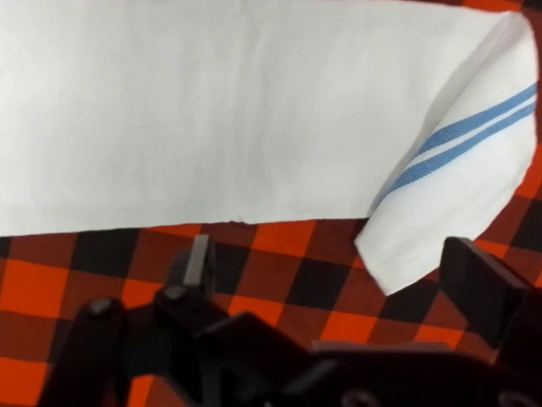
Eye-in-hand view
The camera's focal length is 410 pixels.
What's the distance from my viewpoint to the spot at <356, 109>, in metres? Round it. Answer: about 0.28 metres
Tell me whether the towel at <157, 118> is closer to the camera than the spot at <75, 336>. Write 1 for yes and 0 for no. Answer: 0
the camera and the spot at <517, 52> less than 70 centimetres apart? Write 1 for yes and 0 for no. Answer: 1
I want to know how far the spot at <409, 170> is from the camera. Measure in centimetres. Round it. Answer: about 30 centimetres
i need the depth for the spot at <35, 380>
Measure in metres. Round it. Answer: about 0.31 metres
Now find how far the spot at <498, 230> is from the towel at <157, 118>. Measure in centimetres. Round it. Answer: about 27 centimetres
